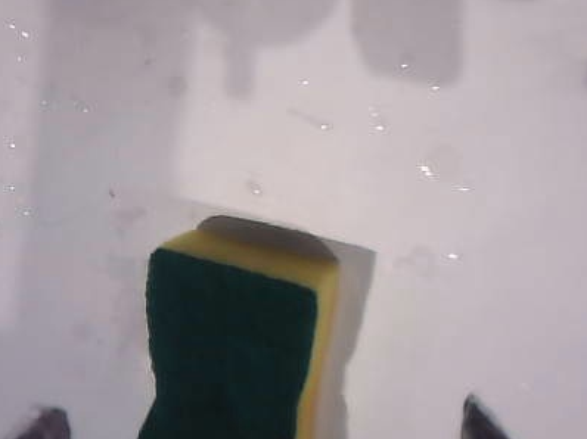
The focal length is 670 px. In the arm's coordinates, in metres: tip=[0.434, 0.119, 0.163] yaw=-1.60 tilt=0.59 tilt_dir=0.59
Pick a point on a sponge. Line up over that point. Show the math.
Sponge: at (241, 290)
Going straight down, the gripper lands at: (469, 216)
Error right in the picture ≈ -0.073 m
Error up in the picture ≈ -0.027 m
Picture right, in the arm's axes = (cos(yaw), sin(yaw)) = (cos(-1.60), sin(-1.60)) = (-0.029, -1.000)
Picture up, in the arm's axes = (-sin(yaw), cos(yaw)) = (1.000, -0.029)
Move = error right * picture right + error up * picture up = -0.073 * (-0.029, -1.000) + (-0.027) * (1.000, -0.029) = (-0.025, 0.074) m
New position = tip + move = (0.434, 0.119) + (-0.025, 0.074) = (0.409, 0.193) m
Distance to move = sqrt((-0.025)^2 + 0.074^2) = 0.078 m
Lined up already (within 0.02 m)? 0.078 >= 0.02, so no
